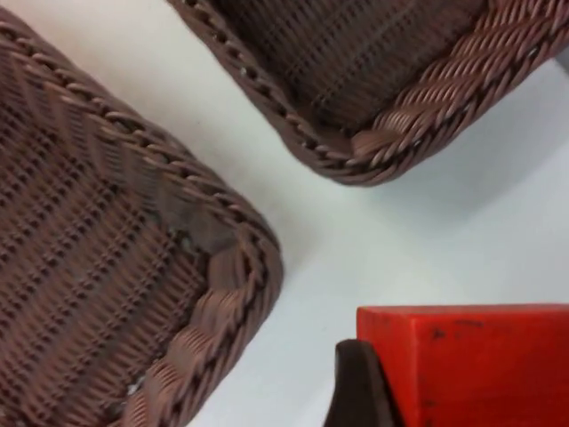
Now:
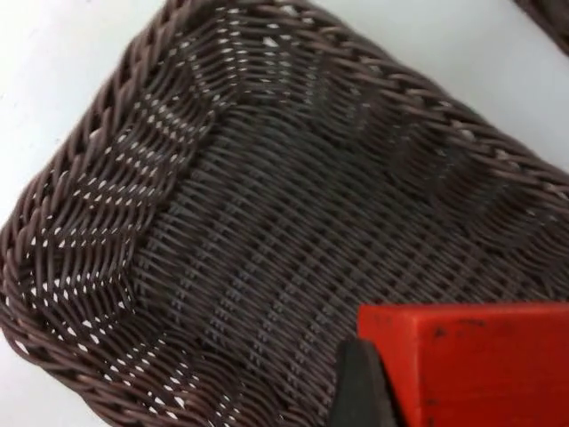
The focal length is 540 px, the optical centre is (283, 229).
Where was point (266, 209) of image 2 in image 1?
out of view
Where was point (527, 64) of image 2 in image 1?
[181, 32]
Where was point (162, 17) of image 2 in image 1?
out of view
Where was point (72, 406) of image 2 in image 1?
out of view
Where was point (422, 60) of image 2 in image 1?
[89, 22]
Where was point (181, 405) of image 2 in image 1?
out of view
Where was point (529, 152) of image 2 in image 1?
[93, 81]
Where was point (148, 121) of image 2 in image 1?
out of view
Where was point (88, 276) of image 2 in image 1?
out of view
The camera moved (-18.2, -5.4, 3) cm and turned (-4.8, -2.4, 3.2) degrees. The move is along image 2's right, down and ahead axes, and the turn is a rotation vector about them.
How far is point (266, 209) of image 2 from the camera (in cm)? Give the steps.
In image 1: out of view, so can't triangulate
Depth ≈ 27.2 cm
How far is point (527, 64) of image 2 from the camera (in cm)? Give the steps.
In image 1: (181, 32)
Lens distortion: small
Corrected for the turn = (181, 32) rotated by (4.8, 2.4, -3.2) degrees = (189, -14)
Shift in x = 189 - 527 = -338 px
Pixels from centre = 189 - 283 = -94 px
Depth = (focal length · move right - pixels from centre · move ahead) / shift = (540 · (-18.2) - (-94) · 3) / (-338) = (-9828 - (-282)) / (-338) = -9546 / (-338) = 28.2 cm
